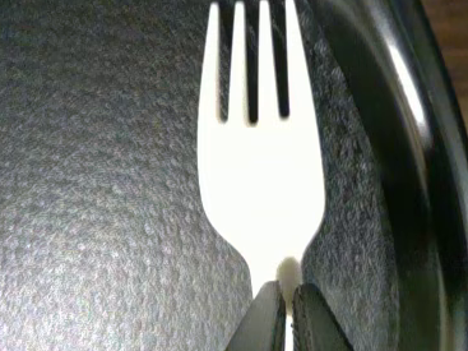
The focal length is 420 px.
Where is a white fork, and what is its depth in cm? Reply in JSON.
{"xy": [259, 158], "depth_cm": 9.1}
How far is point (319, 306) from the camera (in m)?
0.079
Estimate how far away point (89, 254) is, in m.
0.113
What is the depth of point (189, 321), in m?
0.114
